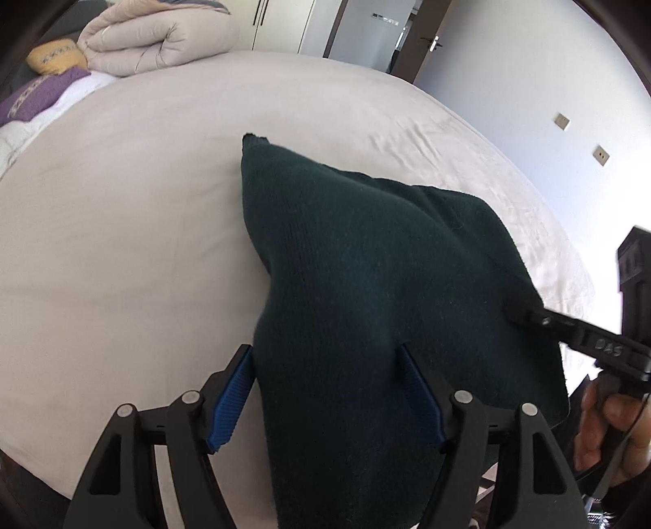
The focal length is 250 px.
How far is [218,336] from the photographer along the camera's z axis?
0.485 feet

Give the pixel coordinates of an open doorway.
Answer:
(374, 32)

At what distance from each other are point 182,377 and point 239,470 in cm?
6.6

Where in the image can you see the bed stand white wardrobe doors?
[284,20]

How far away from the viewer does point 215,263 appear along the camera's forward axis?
17.5cm

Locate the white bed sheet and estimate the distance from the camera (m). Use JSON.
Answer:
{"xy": [121, 243], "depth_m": 0.158}

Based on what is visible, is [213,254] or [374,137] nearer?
[213,254]

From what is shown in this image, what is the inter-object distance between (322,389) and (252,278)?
112mm

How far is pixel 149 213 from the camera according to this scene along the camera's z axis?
0.182 m

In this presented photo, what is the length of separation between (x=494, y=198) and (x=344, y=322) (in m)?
0.491

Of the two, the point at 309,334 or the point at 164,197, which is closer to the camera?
the point at 309,334

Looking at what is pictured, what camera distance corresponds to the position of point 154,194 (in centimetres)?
19.4

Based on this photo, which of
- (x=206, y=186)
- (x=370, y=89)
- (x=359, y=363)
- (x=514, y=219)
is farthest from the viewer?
(x=370, y=89)

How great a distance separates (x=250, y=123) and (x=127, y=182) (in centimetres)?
20.5

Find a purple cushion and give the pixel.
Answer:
[36,97]

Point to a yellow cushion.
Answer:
(56, 56)

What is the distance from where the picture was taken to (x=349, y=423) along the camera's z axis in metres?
0.085

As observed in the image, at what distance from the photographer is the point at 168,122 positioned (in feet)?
0.909

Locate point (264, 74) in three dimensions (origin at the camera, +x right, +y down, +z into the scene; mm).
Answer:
(-175, -585, 513)

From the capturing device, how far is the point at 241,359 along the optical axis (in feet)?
0.306

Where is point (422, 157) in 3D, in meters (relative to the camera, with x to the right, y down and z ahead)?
(0.178, -0.226, 0.396)

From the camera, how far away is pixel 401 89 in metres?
0.780

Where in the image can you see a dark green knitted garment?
(366, 285)
